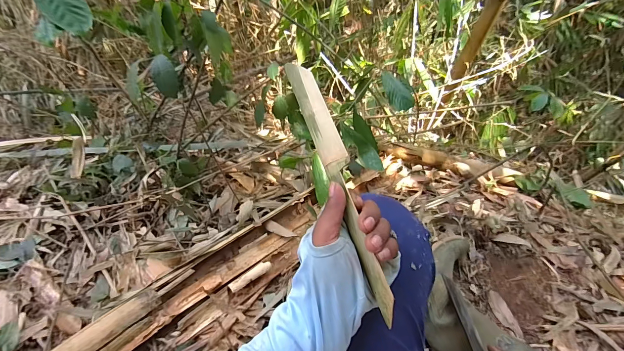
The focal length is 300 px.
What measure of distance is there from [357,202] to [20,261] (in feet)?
3.032

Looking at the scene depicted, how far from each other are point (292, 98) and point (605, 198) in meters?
1.648

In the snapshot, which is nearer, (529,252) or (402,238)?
(402,238)

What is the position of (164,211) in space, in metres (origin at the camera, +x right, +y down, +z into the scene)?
(-0.409, 0.101, 0.830)

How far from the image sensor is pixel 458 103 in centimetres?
195.6

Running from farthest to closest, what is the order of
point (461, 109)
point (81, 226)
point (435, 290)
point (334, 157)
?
1. point (461, 109)
2. point (81, 226)
3. point (435, 290)
4. point (334, 157)

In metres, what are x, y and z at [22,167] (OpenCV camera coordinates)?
(-1.088, -0.031, 1.125)

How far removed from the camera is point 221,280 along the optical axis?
2.324 feet

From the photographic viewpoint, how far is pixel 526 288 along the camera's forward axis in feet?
2.602

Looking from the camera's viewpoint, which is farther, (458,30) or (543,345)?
(458,30)

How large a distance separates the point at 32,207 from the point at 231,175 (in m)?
0.569

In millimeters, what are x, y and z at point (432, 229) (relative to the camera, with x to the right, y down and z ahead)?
(332, 148, 824)

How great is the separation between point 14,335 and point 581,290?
134.6 cm

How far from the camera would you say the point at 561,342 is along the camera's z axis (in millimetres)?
670

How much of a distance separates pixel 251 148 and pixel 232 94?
0.508 m

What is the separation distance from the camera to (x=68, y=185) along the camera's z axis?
0.855 metres

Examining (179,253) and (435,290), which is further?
(179,253)

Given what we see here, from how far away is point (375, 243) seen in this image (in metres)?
0.269

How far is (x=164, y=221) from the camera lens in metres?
0.814

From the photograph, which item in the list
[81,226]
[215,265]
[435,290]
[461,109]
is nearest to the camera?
[435,290]

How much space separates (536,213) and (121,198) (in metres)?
1.350

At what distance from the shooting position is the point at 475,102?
6.352ft

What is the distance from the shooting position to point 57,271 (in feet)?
2.436
